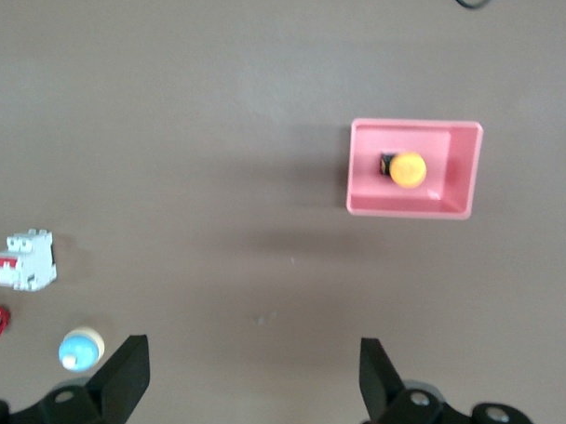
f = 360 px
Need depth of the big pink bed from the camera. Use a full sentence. I don't see a big pink bed.
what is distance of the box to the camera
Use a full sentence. The estimated depth of the box from the camera is 49.7 cm.
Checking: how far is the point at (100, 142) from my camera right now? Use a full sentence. Seen from the camera, the point at (100, 142) lies at a depth of 50.4 cm.
